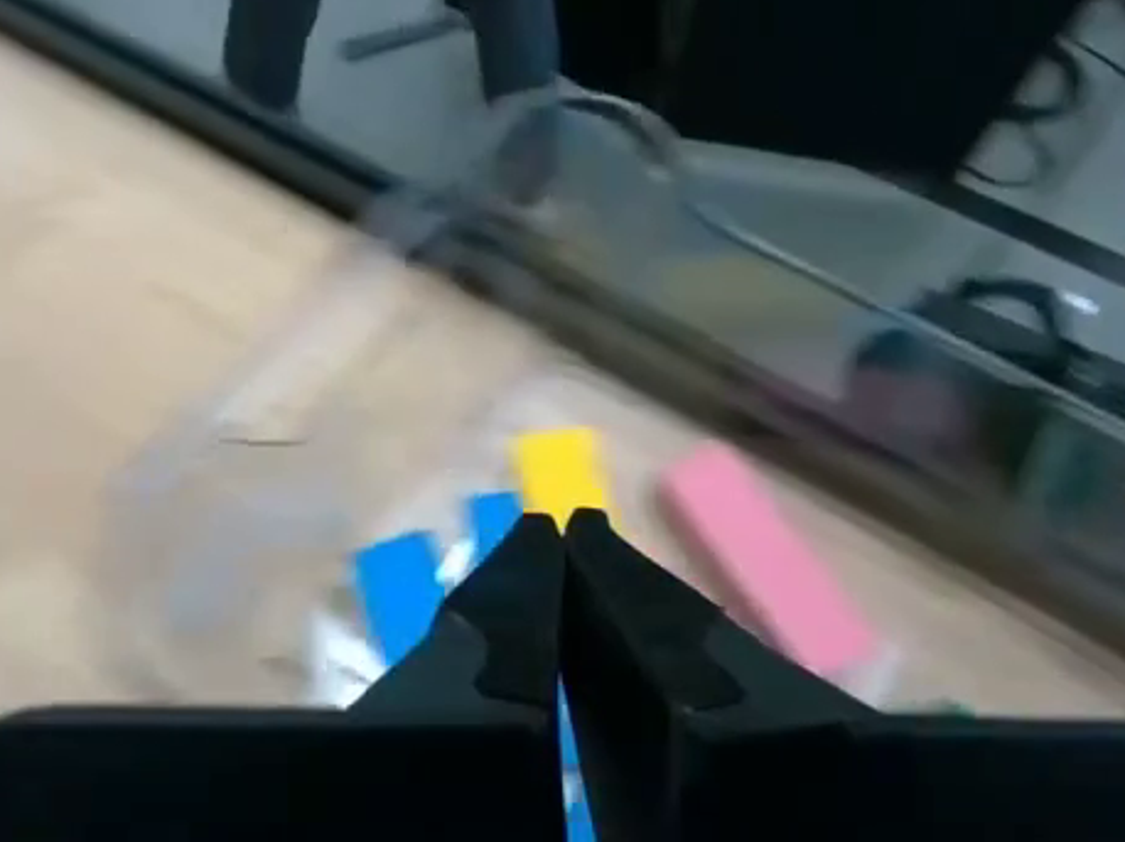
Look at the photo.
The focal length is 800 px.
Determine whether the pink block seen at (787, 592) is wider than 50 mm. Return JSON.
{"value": false}
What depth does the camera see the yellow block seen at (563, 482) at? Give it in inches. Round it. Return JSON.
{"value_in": 10}
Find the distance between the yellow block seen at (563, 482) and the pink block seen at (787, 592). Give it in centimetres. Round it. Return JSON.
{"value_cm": 7}
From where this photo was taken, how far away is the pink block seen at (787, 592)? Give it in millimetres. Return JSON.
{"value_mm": 229}
